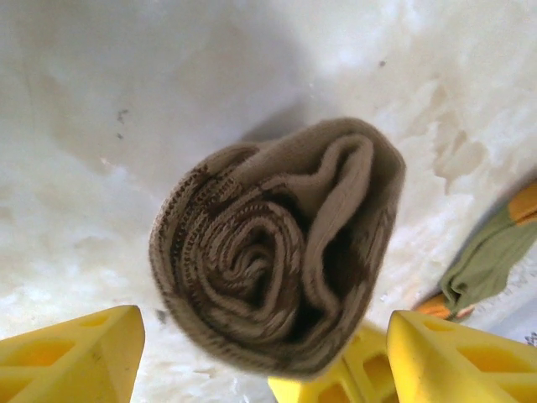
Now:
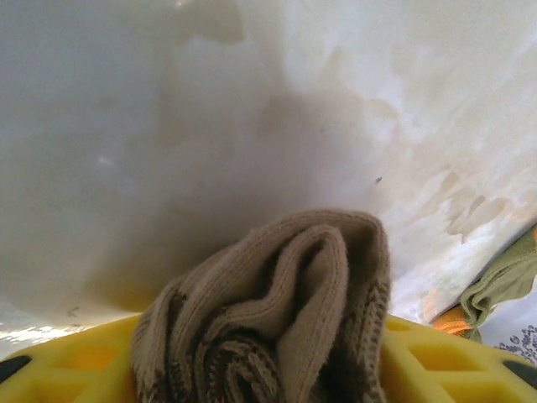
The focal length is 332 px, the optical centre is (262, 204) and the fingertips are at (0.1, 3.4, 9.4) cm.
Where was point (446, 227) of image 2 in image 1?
[433, 162]
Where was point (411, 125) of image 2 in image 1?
[412, 7]
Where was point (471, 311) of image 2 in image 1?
[450, 294]
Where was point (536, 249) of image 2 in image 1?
[511, 224]
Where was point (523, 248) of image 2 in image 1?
[500, 219]
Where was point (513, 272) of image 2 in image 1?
[490, 255]
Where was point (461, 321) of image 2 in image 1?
[441, 306]
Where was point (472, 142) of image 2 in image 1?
[458, 52]
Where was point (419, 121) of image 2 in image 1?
[419, 5]
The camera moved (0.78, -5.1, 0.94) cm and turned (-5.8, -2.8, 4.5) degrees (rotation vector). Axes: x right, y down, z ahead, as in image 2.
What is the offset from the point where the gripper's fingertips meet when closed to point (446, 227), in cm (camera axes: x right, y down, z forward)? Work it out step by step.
Match in image 1: (433, 162)
Lens distortion: small
Corrected for the turn = (433, 162) rotated by (5.8, 2.8, -4.5) degrees = (452, 111)
Disparity in y = 111 - 227 = -116 px
Pixels from centre = 111 - 204 = -93 px
Depth = (focal length * move down - pixels from centre * move ahead) / disparity = (332 * (-5.1) - (-93) * 0.94) / (-116) = (-1693.2 - (-87.42)) / (-116) = -1605.78 / (-116) = 13.8 cm
Right of the camera = (x - centre x) * depth / focal length = (446 - 262) * 13.8 / 332 = 7.6 cm
Down from the camera = (y - centre y) * depth / focal length = (227 - 204) * 13.8 / 332 = 1.0 cm
From the fingertips = (right, down, depth) - fingertips = (7.6, 1.0, 13.8) - (0.1, 3.4, 9.4) = (7.5, -2.4, 4.4) cm
Would closing now pinch that exact spot? no
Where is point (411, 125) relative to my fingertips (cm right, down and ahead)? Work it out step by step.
Match in image 1: (412, 7)
Lens distortion: small
Corrected for the turn = (412, 7) rotated by (5.8, 2.8, -4.5) degrees = (425, -60)
Disparity in y = -60 - 125 = -185 px
Pixels from centre = -60 - 204 = -264 px
Depth = (focal length * move down - pixels from centre * move ahead) / disparity = (332 * (-5.1) - (-264) * 0.94) / (-185) = (-1693.2 - (-248.16)) / (-185) = -1445.04 / (-185) = 7.8 cm
Right of the camera = (x - centre x) * depth / focal length = (411 - 262) * 7.8 / 332 = 3.5 cm
Down from the camera = (y - centre y) * depth / focal length = (125 - 204) * 7.8 / 332 = -1.9 cm
From the fingertips = (right, down, depth) - fingertips = (3.5, -1.9, 7.8) - (0.1, 3.4, 9.4) = (3.4, -5.3, -1.6) cm
Would closing now pinch that exact spot? no
